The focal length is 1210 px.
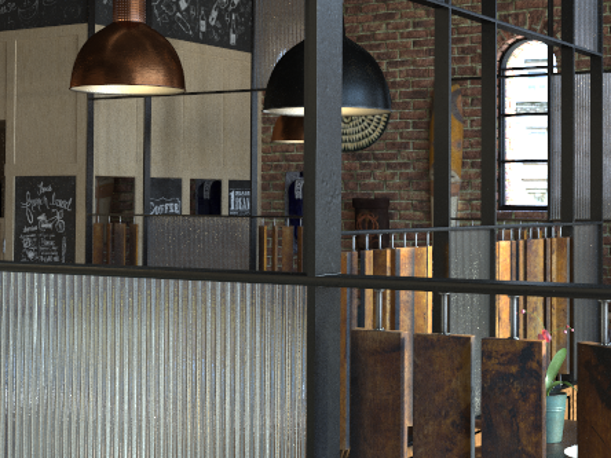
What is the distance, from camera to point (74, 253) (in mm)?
7042

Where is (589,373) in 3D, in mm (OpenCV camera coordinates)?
(260, 132, 1111)

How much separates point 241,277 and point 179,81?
8.38 feet

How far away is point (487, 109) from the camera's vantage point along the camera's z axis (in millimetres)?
3888

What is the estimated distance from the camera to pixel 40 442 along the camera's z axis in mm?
1465

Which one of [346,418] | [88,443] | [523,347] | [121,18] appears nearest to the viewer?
[523,347]

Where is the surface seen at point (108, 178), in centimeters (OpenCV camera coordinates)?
(-116, -30, 715)

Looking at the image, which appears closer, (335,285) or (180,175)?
(335,285)

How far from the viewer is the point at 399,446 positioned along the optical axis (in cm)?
121

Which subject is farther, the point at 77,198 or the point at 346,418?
the point at 77,198

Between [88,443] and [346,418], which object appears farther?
[346,418]

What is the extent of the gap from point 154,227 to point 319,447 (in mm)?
5565

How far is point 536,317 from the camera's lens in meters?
4.23

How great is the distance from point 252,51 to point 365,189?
1.94 metres

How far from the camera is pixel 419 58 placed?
7.81 metres

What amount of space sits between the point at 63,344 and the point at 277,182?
699 cm

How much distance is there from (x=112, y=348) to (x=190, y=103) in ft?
21.2

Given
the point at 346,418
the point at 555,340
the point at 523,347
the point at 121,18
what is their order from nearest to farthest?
the point at 523,347 → the point at 346,418 → the point at 121,18 → the point at 555,340

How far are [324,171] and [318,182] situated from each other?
0.05 feet

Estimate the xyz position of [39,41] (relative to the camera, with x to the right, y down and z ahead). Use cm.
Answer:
(-158, -111, 717)

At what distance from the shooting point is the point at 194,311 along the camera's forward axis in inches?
52.7

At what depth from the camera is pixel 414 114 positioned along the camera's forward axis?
25.7ft

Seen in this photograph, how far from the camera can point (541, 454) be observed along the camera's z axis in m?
1.14
